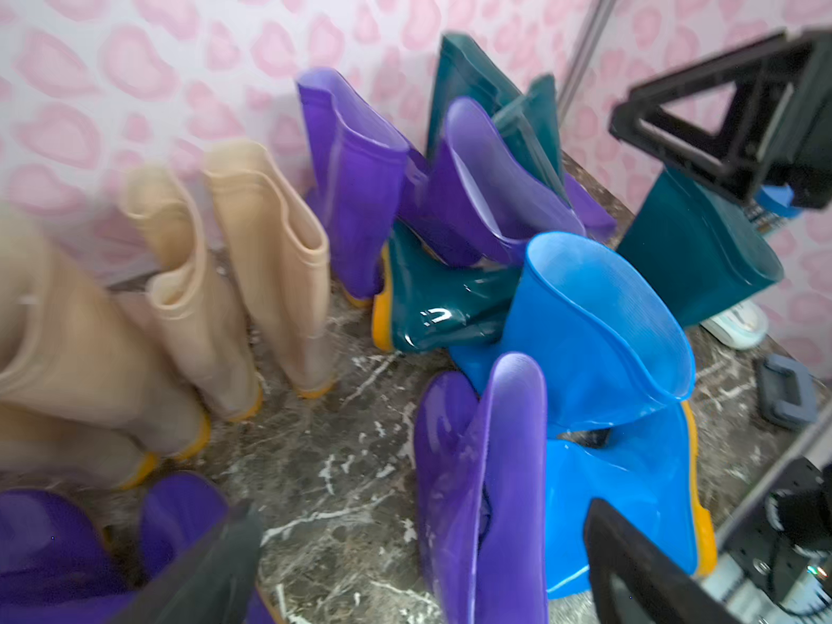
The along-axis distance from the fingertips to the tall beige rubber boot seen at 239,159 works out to 0.277 meters.
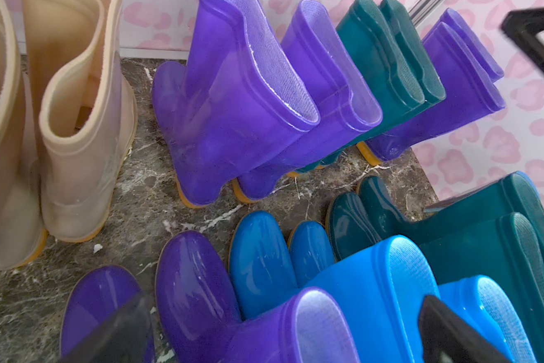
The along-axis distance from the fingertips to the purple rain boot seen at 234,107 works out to 0.173 meters.
